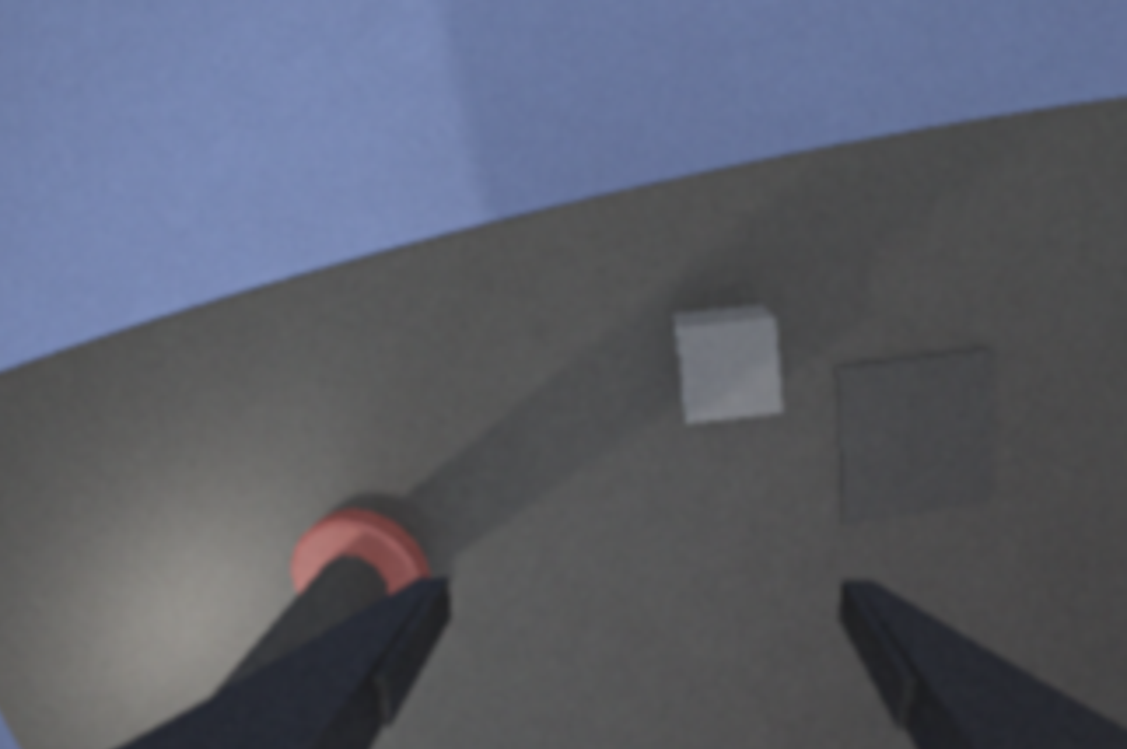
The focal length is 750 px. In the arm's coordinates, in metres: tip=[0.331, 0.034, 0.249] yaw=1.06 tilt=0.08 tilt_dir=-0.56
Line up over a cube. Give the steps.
Cube: at (729, 362)
Where the gripper would land: (649, 327)
Error right in the image: about 0.040 m
Error up in the image: about -0.010 m
Image right, in the arm's axes = (cos(yaw), sin(yaw)) = (cos(1.06), sin(1.06)) = (0.489, 0.872)
Image up, in the arm's axes = (-sin(yaw), cos(yaw)) = (-0.872, 0.489)
Move = error right * image right + error up * image up = 0.040 * (0.489, 0.872) + (-0.010) * (-0.872, 0.489) = (0.028, 0.030) m
Goal = tip + move = (0.331, 0.034) + (0.028, 0.030) = (0.359, 0.064) m
Distance to move = sqrt(0.028^2 + 0.030^2) = 0.041 m
Lined up before the move (within 0.02 m)? 0.041 >= 0.02, so no
